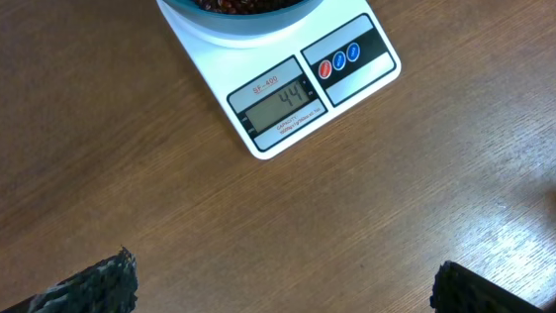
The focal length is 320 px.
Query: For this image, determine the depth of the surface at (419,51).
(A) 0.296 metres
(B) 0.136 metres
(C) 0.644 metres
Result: A
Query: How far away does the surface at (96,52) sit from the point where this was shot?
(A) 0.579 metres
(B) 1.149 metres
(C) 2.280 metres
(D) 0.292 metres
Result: D
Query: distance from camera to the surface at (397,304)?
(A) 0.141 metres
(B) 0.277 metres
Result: B
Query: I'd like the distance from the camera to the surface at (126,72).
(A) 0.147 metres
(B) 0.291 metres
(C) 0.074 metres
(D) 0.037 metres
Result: B
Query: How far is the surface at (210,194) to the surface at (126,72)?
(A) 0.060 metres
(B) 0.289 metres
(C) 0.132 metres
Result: C
